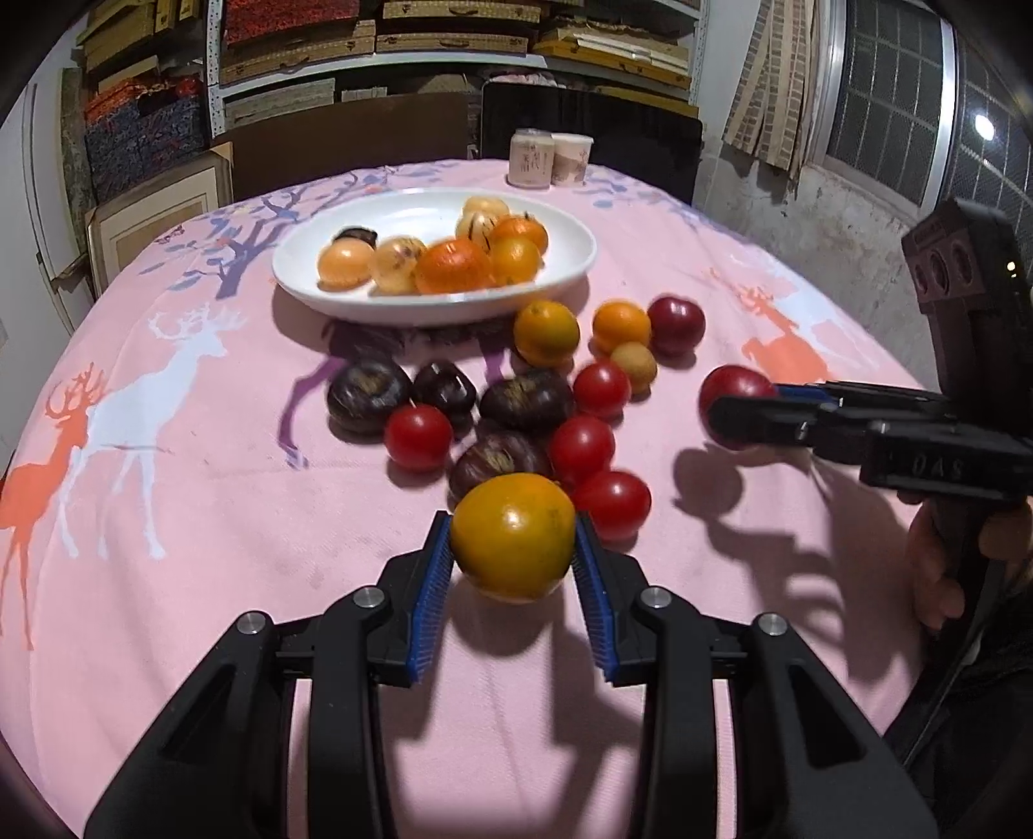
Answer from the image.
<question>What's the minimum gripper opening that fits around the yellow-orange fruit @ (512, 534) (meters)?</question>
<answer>0.035 m.</answer>
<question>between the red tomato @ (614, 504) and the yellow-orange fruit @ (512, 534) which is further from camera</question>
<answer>The red tomato.</answer>
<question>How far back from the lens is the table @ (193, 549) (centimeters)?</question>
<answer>12.7 cm.</answer>
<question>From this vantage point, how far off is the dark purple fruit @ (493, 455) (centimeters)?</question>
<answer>15.9 cm.</answer>
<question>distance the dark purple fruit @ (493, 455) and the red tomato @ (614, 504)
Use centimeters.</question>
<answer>5.1 cm.</answer>
